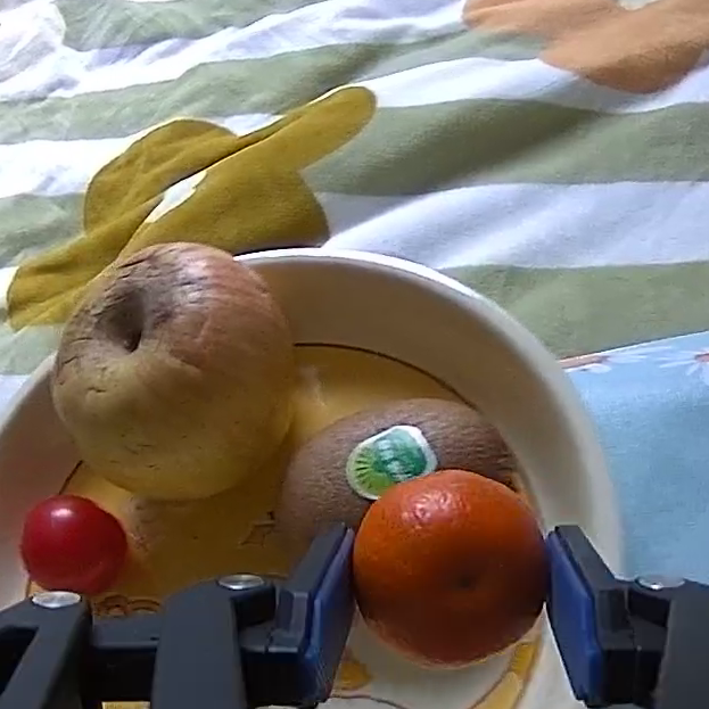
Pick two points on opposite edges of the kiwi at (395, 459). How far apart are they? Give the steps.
Actual size: about 5.9 cm
Endpoints: (279, 496), (495, 429)
Size in pixels = sqrt((495 - 279)^2 + (496 - 429)^2) = 226 px
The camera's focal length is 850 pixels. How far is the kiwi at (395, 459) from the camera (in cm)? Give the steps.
Distance from the camera = focal length * actual size / size in pixels = 850 * 5.9 / 226 = 22.2 cm
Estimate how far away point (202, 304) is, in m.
0.22
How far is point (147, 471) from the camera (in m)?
0.21
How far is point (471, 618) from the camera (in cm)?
12.5
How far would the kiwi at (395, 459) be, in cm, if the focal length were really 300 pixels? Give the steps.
Distance from the camera = focal length * actual size / size in pixels = 300 * 5.9 / 226 = 7.8 cm
